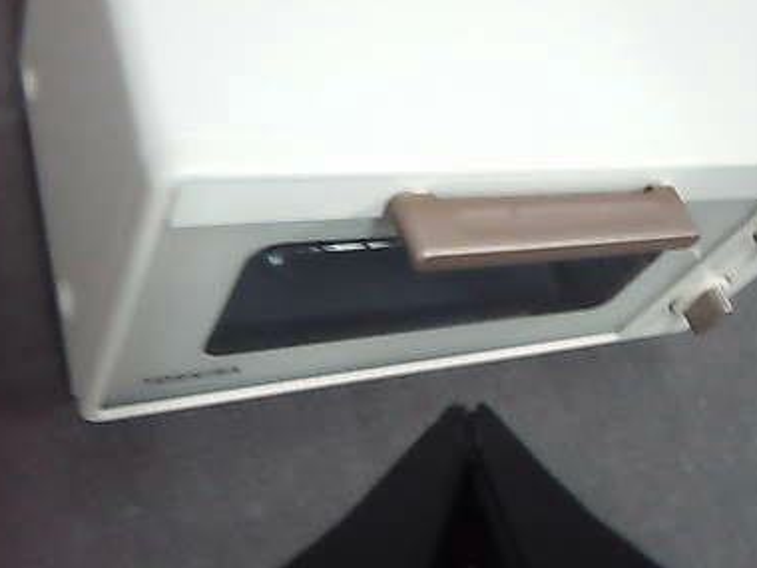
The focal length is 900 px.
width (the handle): 2.6 cm.
